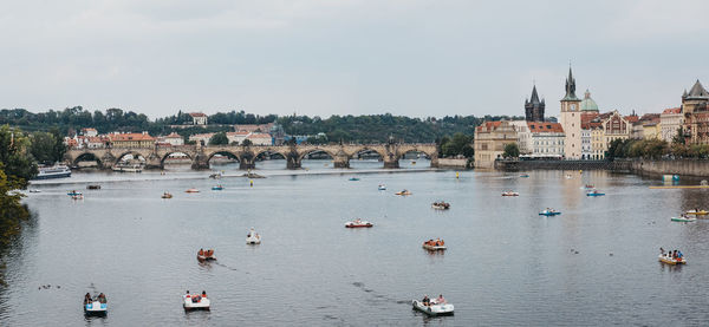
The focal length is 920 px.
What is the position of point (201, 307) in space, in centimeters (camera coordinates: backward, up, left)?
(-5038, -788, 836)

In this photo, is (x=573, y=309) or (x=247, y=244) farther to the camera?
(x=247, y=244)

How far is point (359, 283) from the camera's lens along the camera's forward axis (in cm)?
5703

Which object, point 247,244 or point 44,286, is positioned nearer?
point 44,286

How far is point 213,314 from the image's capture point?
49.5m

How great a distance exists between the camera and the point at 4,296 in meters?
53.3

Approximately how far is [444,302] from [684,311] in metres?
12.7

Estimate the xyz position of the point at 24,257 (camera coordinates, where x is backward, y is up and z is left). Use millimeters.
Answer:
(-66875, -6857, 23957)

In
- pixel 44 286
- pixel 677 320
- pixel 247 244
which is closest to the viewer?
pixel 677 320

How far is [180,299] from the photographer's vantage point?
174ft

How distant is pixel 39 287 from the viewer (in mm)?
56281

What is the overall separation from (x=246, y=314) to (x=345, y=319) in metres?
5.47

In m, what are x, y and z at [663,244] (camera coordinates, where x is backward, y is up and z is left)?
(-71.94, -6.36, -24.11)

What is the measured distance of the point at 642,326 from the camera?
45938mm

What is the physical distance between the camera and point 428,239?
77500 mm

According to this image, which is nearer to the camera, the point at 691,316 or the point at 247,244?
the point at 691,316

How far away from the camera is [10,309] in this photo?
50.2m

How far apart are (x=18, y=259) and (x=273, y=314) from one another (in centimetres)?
2587

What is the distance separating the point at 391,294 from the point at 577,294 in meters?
10.7

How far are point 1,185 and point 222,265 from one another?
2183cm

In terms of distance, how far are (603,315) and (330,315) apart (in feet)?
47.0

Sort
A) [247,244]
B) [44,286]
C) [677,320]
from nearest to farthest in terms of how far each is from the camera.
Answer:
[677,320]
[44,286]
[247,244]

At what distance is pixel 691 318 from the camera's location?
4741cm
